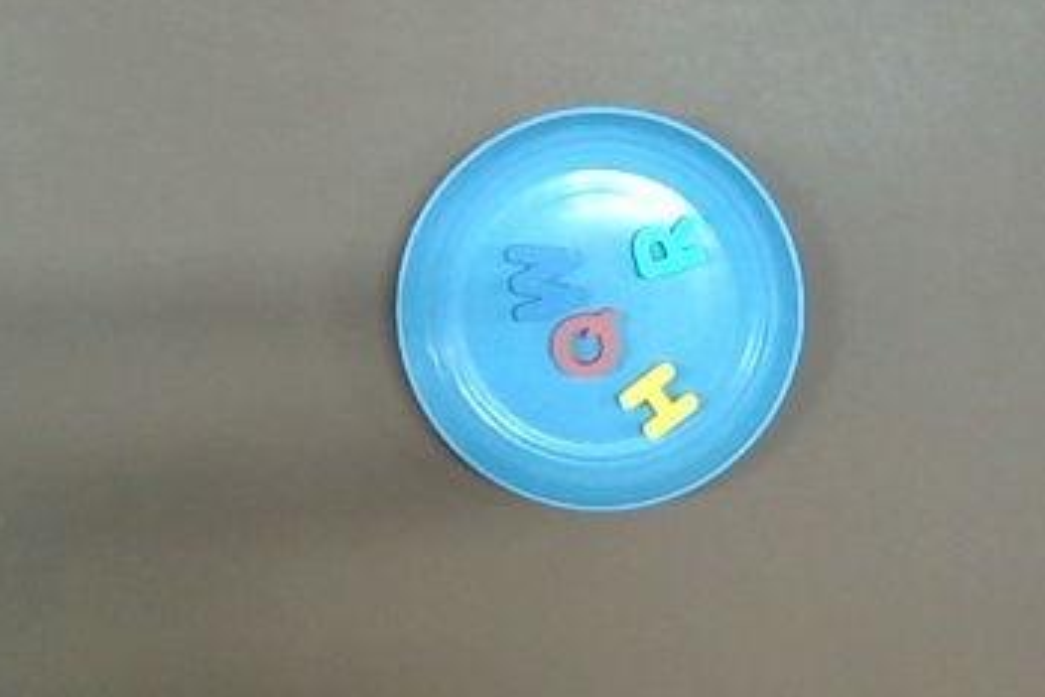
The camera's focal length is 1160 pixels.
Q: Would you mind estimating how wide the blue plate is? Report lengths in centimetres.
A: ~19.8 cm
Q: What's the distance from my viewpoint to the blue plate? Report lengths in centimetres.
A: ~57.2 cm
